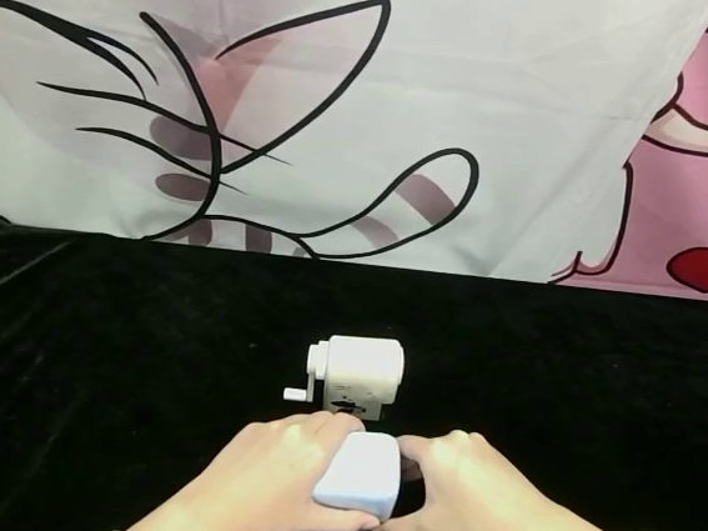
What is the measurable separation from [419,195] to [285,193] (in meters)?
0.139

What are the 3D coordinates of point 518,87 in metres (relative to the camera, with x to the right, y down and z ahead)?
(0.143, -0.172, 0.492)

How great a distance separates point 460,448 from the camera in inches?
16.05

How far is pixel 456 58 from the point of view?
18.76 inches

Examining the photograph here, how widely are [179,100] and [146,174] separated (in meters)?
0.109

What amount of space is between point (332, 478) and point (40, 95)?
1.500 feet

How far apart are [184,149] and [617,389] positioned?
1.635 ft

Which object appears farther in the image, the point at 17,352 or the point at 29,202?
the point at 29,202

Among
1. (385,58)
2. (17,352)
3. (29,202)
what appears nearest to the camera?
(385,58)

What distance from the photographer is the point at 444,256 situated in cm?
66.7

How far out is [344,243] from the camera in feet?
2.167

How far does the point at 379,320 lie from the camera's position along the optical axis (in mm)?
620

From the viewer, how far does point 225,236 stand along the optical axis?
0.665 metres

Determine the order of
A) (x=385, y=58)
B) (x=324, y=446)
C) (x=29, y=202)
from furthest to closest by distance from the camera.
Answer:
(x=29, y=202), (x=385, y=58), (x=324, y=446)

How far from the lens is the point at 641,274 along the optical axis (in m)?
0.666

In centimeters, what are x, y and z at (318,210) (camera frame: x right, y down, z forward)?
(-3.8, -6.6, 61.9)

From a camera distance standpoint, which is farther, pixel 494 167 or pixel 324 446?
pixel 494 167

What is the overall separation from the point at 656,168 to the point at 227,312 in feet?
1.497

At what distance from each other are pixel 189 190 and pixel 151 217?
0.236 feet

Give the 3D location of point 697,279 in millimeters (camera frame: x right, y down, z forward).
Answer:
(398, 17, 663)

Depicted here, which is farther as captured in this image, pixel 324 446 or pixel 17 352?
pixel 17 352

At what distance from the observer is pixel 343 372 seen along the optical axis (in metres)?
0.479

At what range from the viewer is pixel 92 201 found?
2.096ft
